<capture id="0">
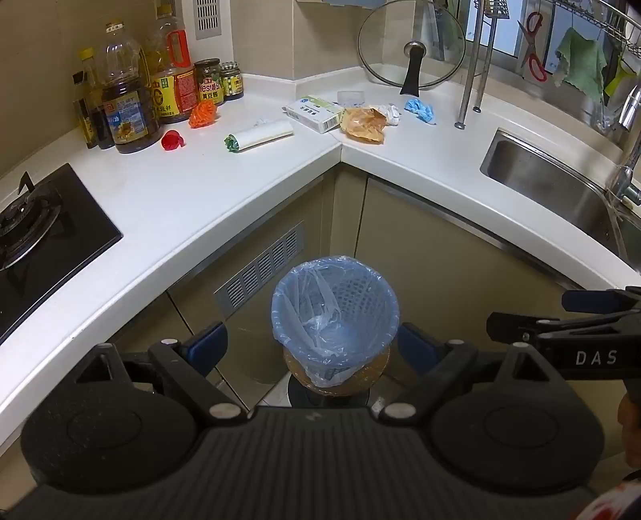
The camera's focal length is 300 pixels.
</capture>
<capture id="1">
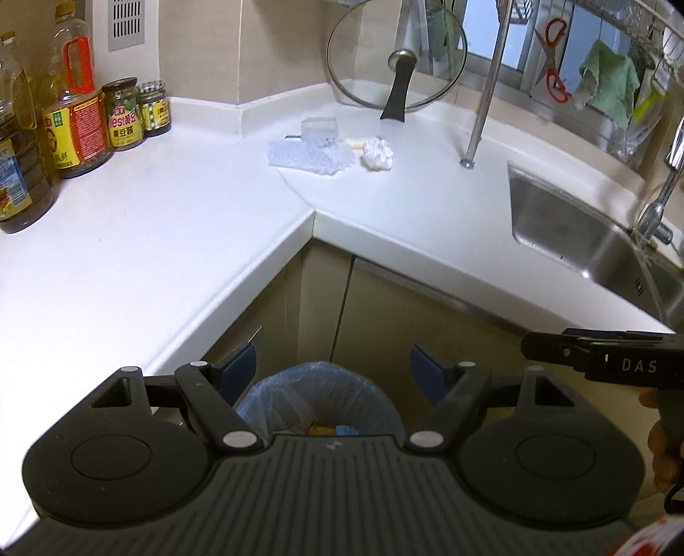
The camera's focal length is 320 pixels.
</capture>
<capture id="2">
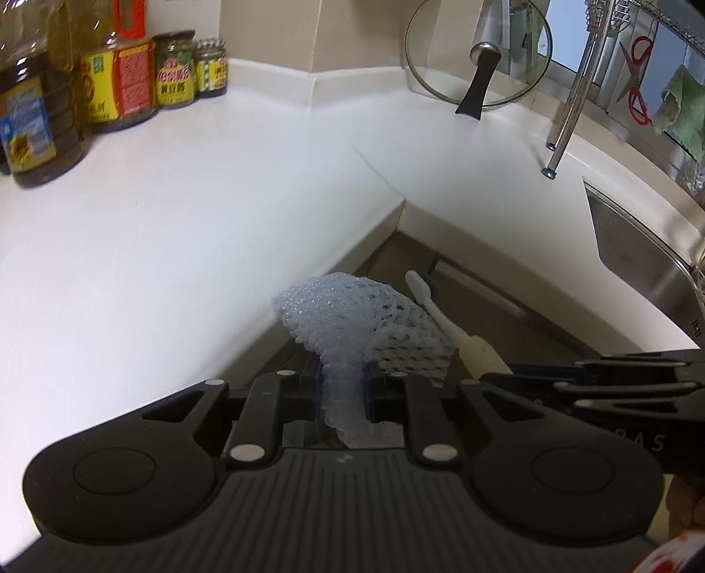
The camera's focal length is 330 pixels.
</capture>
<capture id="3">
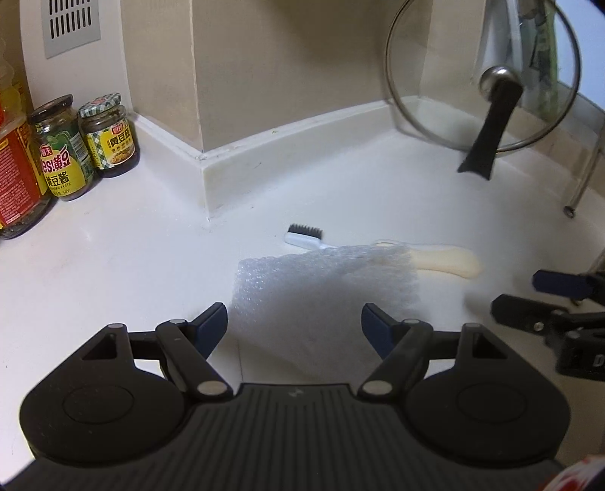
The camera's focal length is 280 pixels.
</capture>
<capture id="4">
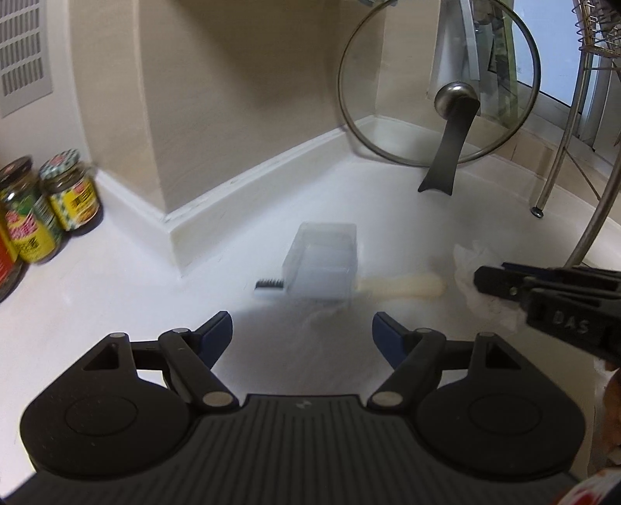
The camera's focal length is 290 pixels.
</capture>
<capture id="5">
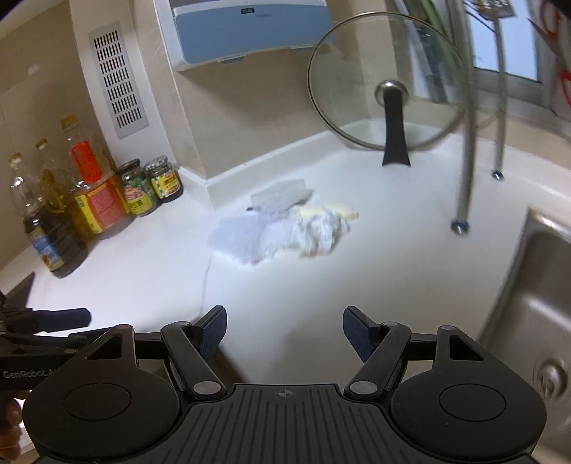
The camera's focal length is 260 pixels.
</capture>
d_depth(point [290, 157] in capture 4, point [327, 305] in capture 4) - 10.0cm
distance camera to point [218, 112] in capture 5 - 41.4cm
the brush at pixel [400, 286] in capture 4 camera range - 25.4cm
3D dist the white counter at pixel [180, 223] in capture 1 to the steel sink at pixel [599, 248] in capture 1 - 86.7cm
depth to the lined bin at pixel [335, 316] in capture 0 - 71.7cm
